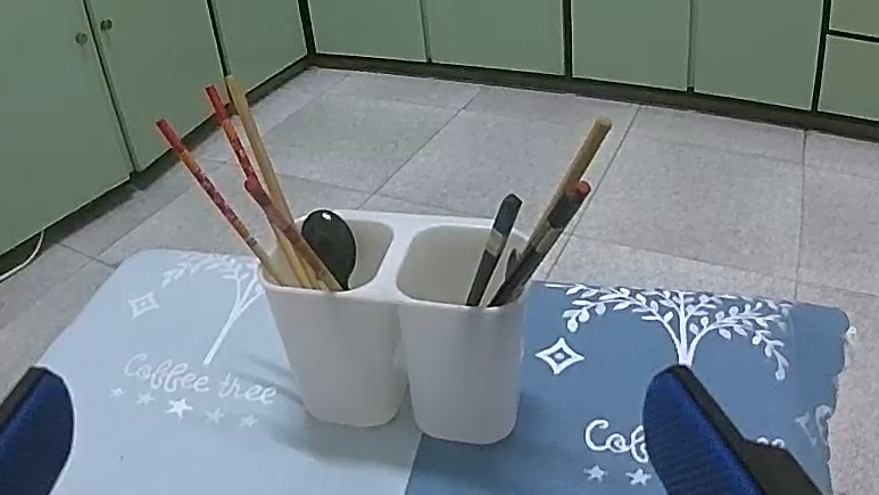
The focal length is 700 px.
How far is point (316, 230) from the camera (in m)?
0.43
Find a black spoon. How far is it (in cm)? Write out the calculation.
Position in the image: (329, 236)
Edge pixels: (310, 212), (354, 267)
Span in pixels = √((354 - 310)² + (267 - 212)²) = 70 px
Actual span ≈ 4.3 cm
Distance from the camera = focal length · actual span / span in pixels = 700 · 4.3 / 70 = 43.0 cm
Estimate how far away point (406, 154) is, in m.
1.82
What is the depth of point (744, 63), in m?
1.64
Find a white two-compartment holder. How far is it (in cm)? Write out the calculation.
Position in the image: (398, 333)
Edge pixels: (273, 315), (522, 335)
Span in pixels = √((522 - 273)² + (335 - 315)²) = 250 px
Actual span ≈ 14.1 cm
Distance from the camera = focal length · actual span / span in pixels = 700 · 14.1 / 250 = 39.5 cm
